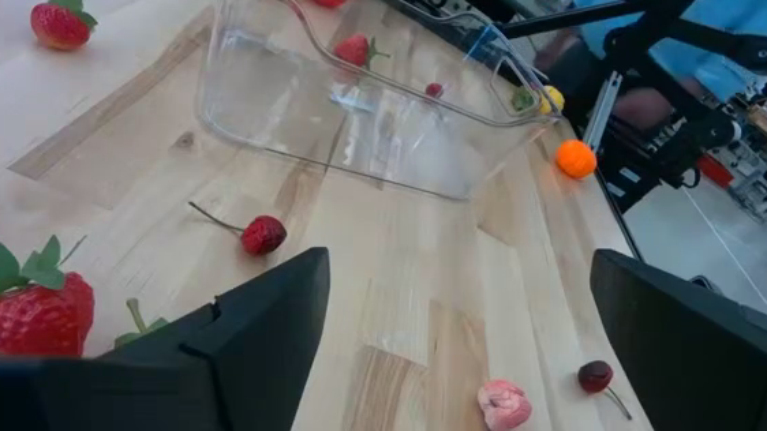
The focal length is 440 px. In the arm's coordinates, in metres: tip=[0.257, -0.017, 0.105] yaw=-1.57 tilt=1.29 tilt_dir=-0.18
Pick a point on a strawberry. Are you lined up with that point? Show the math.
Strawberry: pixel (62, 23)
Spot straight below the gripper: (304, 422)
Error right in the image ≈ -0.167 m
Error up in the image ≈ 0.145 m
Image right, in the arm's axes = (cos(yaw), sin(yaw)) = (cos(-1.57), sin(-1.57)) = (0.001, -1.000)
Image up, in the arm's axes = (-sin(yaw), cos(yaw)) = (1.000, 0.001)
Move = error right × image right + error up × image up = -0.167 × (0.001, -1.000) + 0.145 × (1.000, 0.001) = (0.145, 0.167) m
Target = tip + move = (0.257, -0.017) + (0.145, 0.167) = (0.402, 0.150) m
Length of the move = √(0.145² + 0.167²) = 0.221 m
Lined up (within 0.02 m)? 0.221 ≥ 0.02, so no
